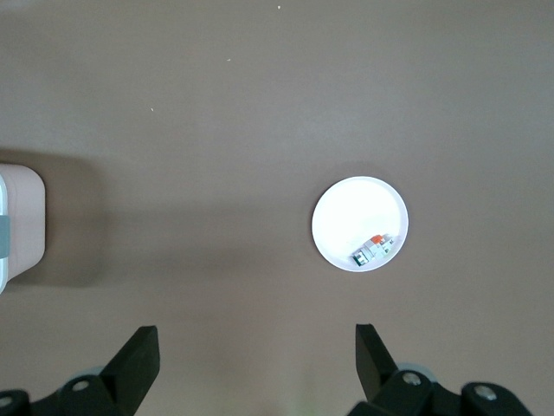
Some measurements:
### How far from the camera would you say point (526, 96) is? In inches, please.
24.7 inches.

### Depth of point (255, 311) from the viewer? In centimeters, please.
67.4 centimeters.

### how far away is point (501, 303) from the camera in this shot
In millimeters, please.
682 millimeters.

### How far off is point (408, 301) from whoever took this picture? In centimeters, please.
67.7 centimeters.

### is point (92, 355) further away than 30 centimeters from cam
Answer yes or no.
Yes.

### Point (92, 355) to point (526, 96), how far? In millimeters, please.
995 millimeters.

